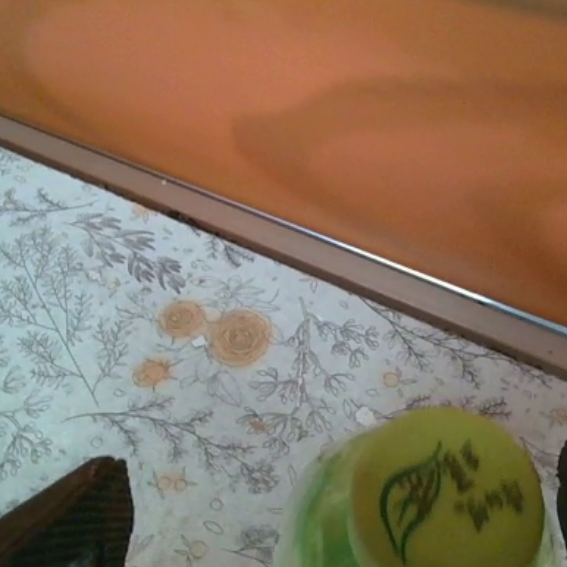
Q1. Which direction, left or right, aligns the end effector with the bottle?
A1. right

Q2. Is the gripper currently to the right of the yellow-green cap, so that it must move left?
A2. no

Q3. Let me know the depth of the bottle.
A3. 82 mm

